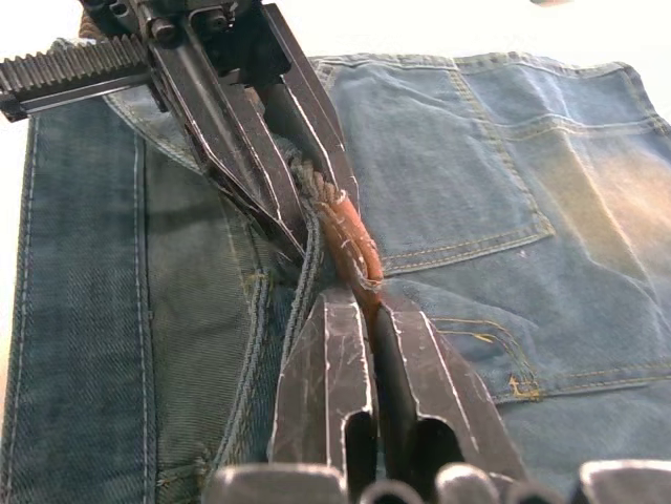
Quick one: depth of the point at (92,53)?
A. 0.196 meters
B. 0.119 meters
B

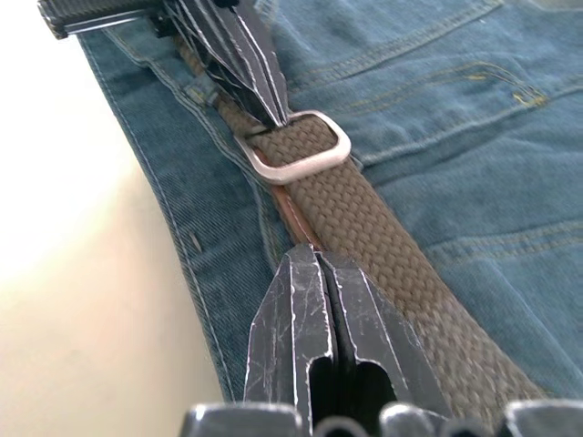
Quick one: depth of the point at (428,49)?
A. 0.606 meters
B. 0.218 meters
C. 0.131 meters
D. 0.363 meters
B

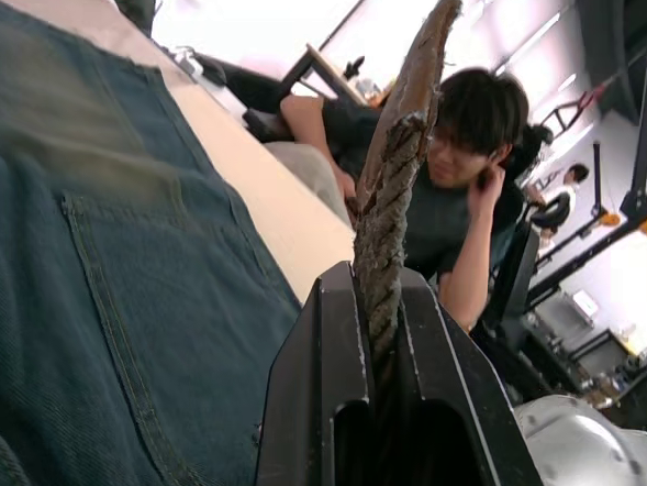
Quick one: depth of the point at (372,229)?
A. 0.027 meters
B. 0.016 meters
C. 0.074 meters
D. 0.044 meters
C

